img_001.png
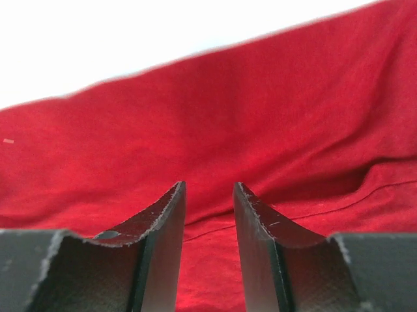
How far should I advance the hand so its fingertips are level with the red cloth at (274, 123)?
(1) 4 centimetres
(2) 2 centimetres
1
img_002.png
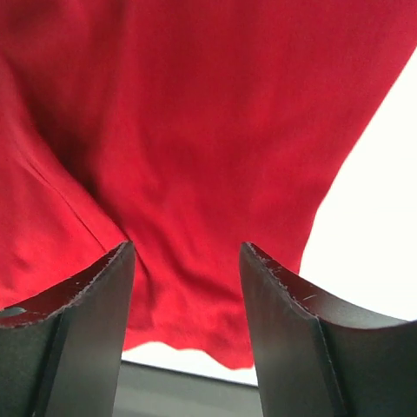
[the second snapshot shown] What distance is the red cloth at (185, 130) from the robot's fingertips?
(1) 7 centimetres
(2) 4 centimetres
1
